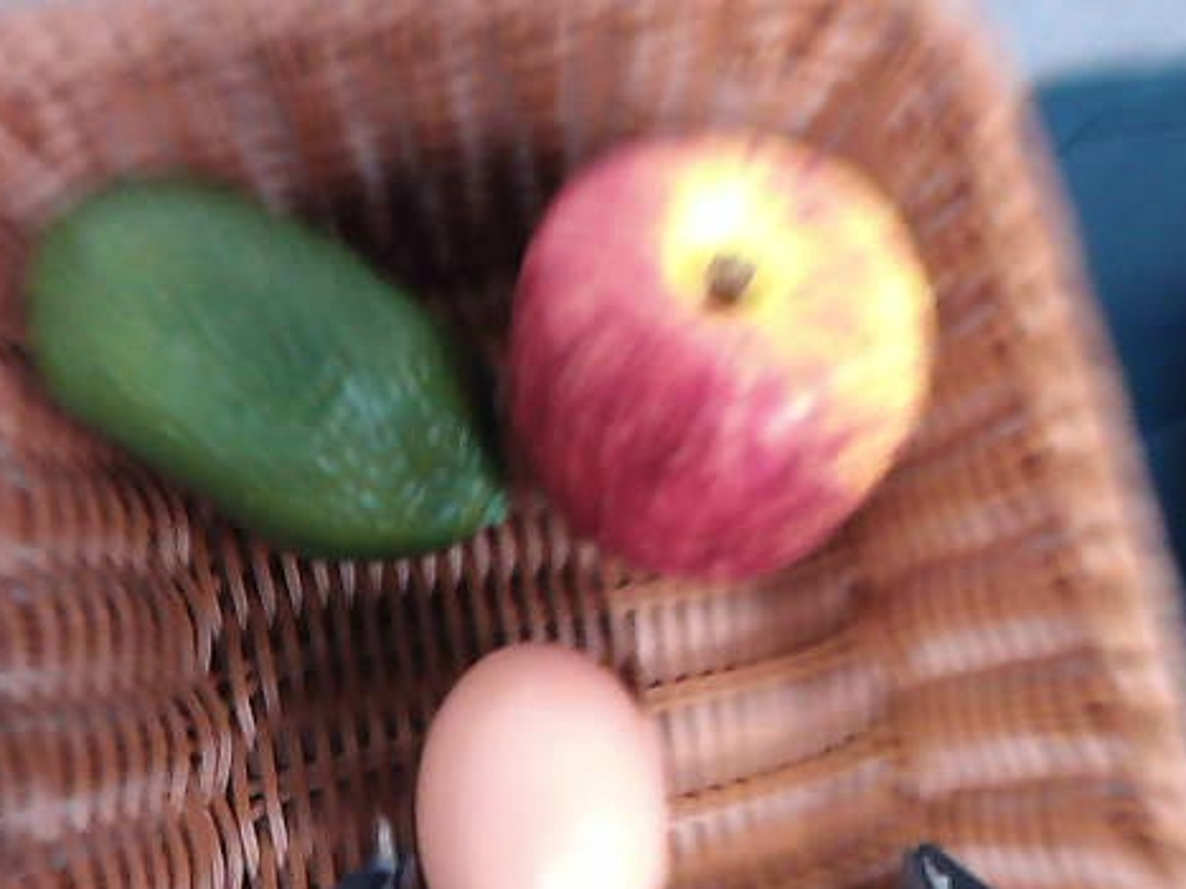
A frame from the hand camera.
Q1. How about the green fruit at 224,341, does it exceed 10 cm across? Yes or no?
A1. no

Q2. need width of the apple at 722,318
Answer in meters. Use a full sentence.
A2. The span of the apple at 722,318 from edge to edge is 0.068 m.

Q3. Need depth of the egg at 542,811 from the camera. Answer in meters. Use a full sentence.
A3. In camera coordinates, the egg at 542,811 has a depth of 0.193 m.

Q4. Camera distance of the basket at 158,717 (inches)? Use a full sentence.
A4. The depth of the basket at 158,717 is 8.2 in.

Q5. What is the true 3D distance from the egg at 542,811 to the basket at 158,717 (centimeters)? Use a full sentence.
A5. Measured in 3D, the distance from the egg at 542,811 to the basket at 158,717 is 7.3 cm.

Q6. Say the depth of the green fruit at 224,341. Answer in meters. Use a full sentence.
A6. The green fruit at 224,341 has a depth from the camera of 0.180 m.

